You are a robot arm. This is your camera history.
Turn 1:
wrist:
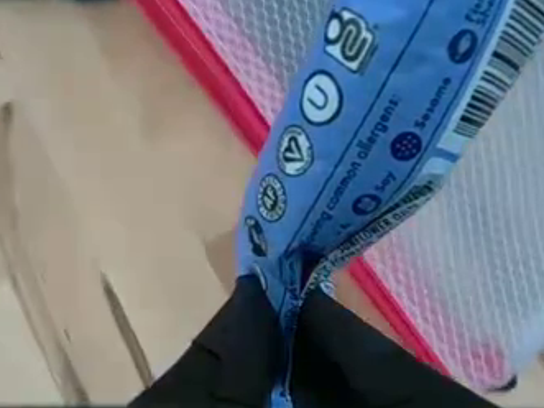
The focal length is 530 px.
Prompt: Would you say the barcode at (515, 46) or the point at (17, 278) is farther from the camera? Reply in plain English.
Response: My answer is the point at (17, 278).

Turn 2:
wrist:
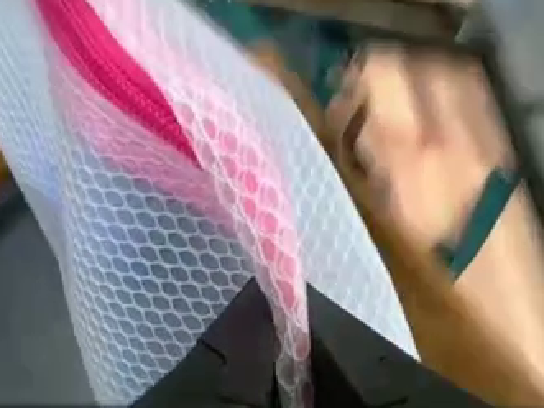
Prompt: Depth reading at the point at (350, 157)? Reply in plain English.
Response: Maybe 17.7 in.

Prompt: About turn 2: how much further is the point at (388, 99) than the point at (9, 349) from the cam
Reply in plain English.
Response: Depth difference is 9.9 in.

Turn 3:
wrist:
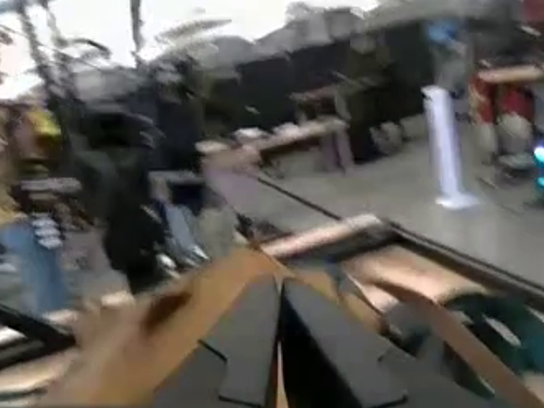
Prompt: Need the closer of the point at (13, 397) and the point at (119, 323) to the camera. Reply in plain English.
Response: The point at (119, 323) is in front.

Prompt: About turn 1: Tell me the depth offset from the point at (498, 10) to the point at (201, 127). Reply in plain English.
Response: The point at (201, 127) sits 6.3 in further back.

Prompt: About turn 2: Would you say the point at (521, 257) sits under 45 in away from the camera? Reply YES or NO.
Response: YES.

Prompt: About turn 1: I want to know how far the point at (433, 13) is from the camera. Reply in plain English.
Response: Looks like 2.7 in.

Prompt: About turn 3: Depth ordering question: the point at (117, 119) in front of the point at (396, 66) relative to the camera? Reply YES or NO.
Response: YES.

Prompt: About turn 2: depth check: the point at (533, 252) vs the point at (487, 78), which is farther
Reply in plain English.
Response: I'd go with the point at (487, 78).

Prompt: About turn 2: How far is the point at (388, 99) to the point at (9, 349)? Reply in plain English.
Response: Just about 15.3 in.

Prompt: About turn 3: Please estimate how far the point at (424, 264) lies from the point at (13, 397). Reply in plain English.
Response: 20.8 in or so.

